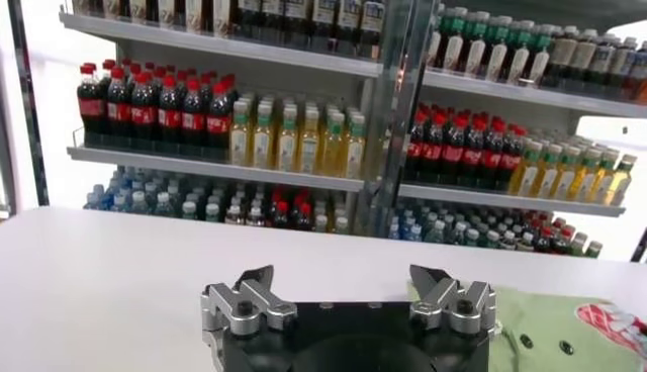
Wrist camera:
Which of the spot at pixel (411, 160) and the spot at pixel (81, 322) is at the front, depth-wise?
the spot at pixel (81, 322)
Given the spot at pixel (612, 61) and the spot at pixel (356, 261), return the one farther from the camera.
the spot at pixel (612, 61)
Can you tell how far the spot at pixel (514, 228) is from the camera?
127.1cm
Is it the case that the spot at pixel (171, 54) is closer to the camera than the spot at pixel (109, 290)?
no
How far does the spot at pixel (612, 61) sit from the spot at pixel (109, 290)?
146.3cm
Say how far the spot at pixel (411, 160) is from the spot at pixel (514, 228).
53.6cm
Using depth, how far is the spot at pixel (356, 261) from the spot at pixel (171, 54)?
111.4cm
